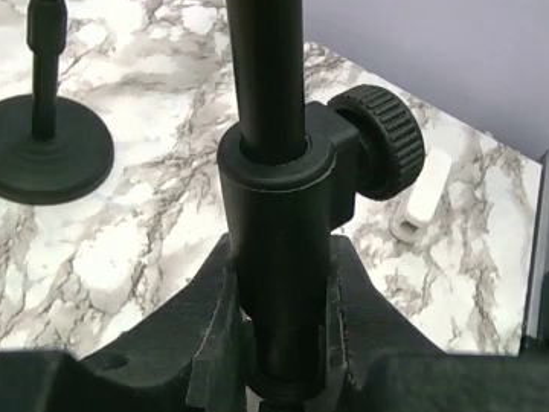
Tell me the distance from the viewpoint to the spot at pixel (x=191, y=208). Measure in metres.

0.510 m.

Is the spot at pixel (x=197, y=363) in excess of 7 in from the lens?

No.

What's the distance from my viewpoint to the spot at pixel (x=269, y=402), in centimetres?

11.9 cm.

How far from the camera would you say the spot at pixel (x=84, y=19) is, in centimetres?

61.9 cm.

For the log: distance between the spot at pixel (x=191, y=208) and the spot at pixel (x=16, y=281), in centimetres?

14.5 cm.

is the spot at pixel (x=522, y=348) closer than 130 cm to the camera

Yes.

